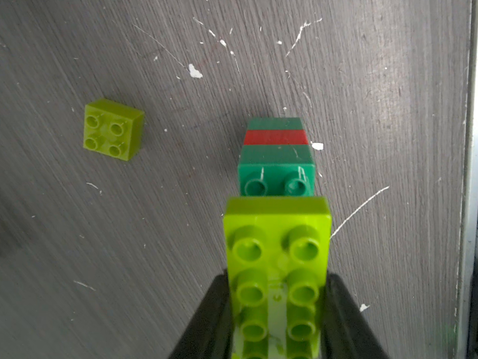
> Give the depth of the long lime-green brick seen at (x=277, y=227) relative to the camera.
0.064 meters
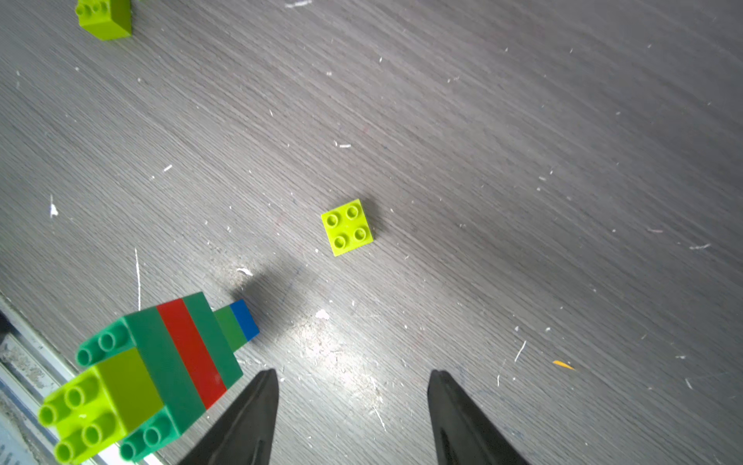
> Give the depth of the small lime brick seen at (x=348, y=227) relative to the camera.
0.193 meters
